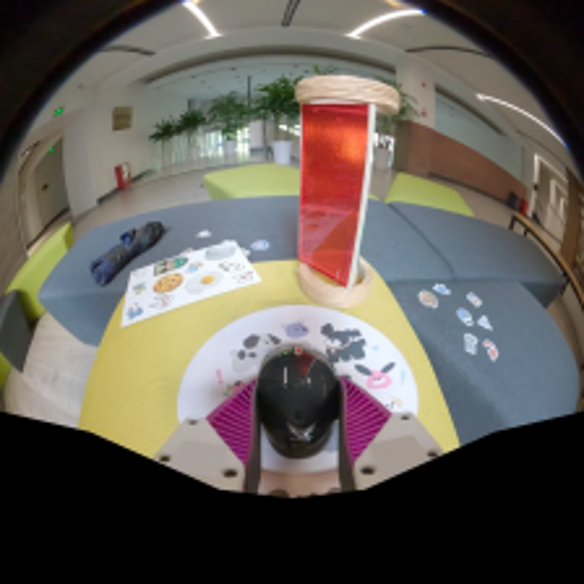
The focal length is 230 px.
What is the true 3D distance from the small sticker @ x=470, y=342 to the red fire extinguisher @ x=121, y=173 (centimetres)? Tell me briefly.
I'd say 561cm.
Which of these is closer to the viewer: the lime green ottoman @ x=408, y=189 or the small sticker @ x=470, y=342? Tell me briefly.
Should be the small sticker.
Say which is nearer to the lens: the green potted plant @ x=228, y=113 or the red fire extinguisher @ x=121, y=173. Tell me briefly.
I'd say the red fire extinguisher.
